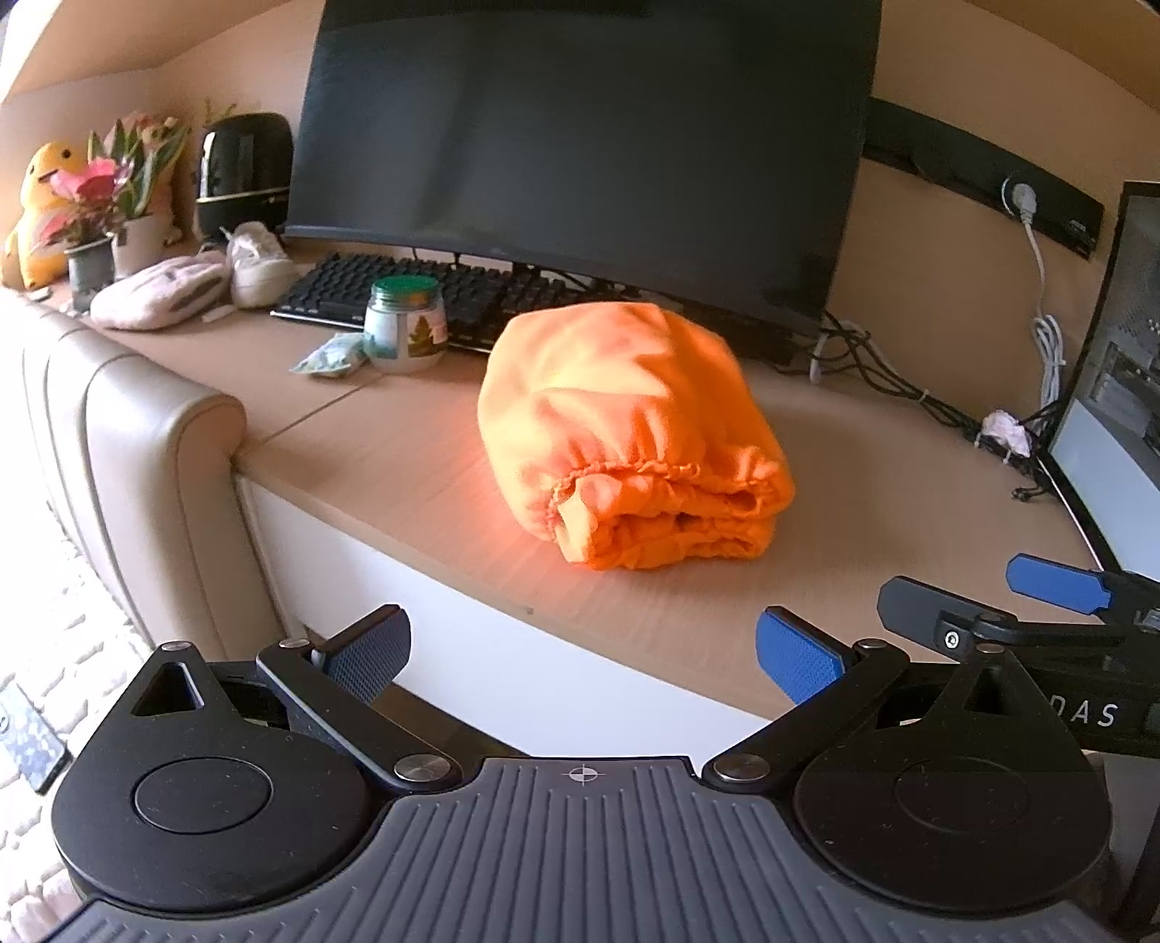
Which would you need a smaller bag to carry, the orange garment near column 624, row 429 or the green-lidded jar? the green-lidded jar
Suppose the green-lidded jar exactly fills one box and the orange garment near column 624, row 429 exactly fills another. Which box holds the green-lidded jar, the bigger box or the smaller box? the smaller box
